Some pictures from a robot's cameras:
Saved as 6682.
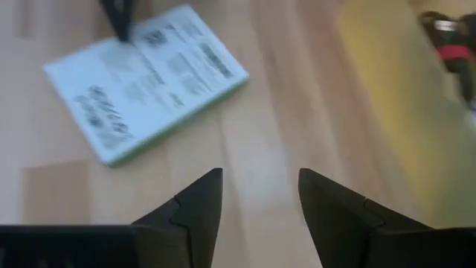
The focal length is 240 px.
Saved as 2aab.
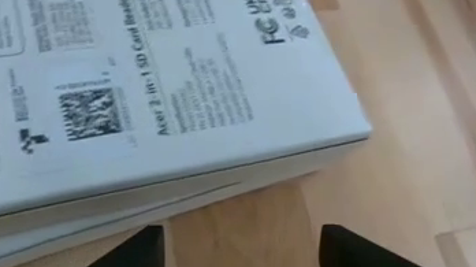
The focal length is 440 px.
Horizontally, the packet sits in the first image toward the left.
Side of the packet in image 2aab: left.
